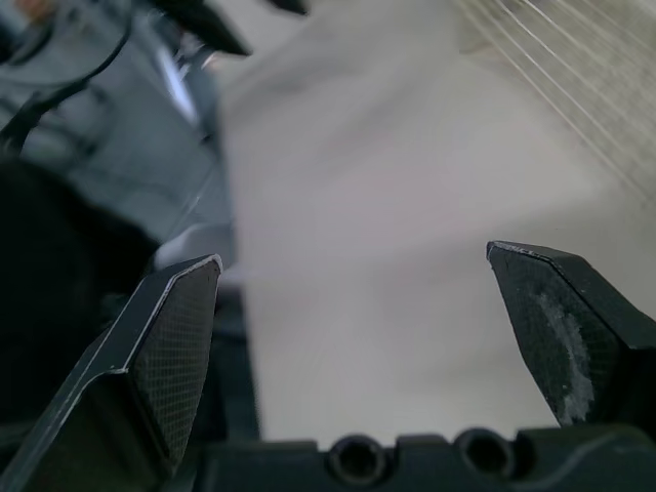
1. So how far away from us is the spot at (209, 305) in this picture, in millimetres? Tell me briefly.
The distance from the camera to the spot at (209, 305) is 94 millimetres.
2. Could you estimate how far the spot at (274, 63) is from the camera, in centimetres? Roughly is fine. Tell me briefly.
In this image, the depth of the spot at (274, 63) is roughly 34 centimetres.
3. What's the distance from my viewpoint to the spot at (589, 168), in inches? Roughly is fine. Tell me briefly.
In camera coordinates, the spot at (589, 168) has a depth of 8 inches.
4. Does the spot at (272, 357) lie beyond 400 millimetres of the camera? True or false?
false
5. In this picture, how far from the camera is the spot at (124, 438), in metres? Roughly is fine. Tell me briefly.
The range from the camera to the spot at (124, 438) is 0.06 metres.
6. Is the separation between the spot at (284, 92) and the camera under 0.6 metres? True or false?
true
